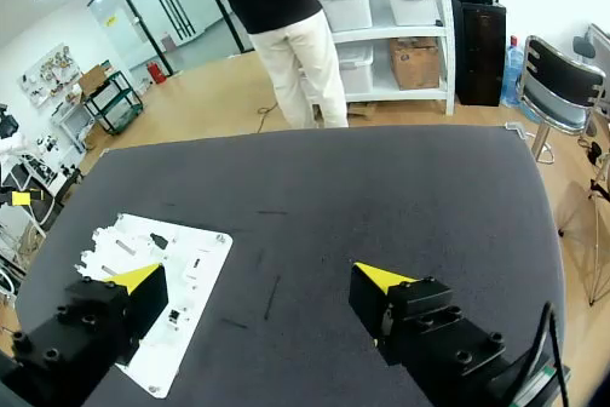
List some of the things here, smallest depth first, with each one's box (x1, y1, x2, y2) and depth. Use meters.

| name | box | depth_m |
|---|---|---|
| white perforated board | [76, 214, 232, 399] | 0.318 |
| white metal shelf | [333, 6, 447, 44] | 1.056 |
| brown cardboard box | [390, 38, 439, 90] | 1.115 |
| white plastic bin | [338, 45, 374, 94] | 1.269 |
| brown cardboard box | [77, 65, 107, 96] | 2.730 |
| brown cardboard box | [85, 122, 105, 150] | 3.176 |
| red fire extinguisher | [146, 62, 167, 85] | 3.487 |

